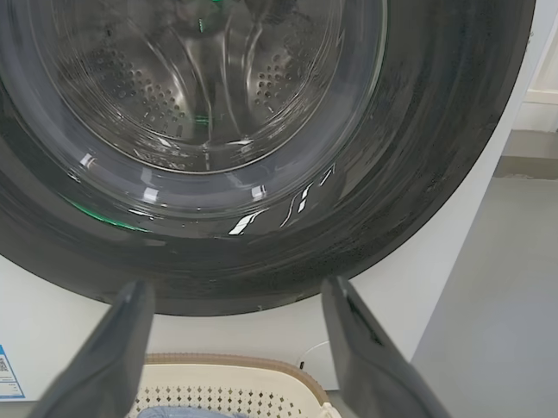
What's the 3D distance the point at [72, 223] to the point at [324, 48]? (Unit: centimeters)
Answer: 26.0 cm
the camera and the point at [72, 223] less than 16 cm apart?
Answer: nope
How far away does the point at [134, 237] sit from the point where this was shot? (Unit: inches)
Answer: 14.8 in
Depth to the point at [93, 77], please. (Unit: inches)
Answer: 14.2 in
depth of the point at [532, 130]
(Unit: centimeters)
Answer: 152.7 cm
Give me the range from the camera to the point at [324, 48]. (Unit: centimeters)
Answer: 35.7 cm
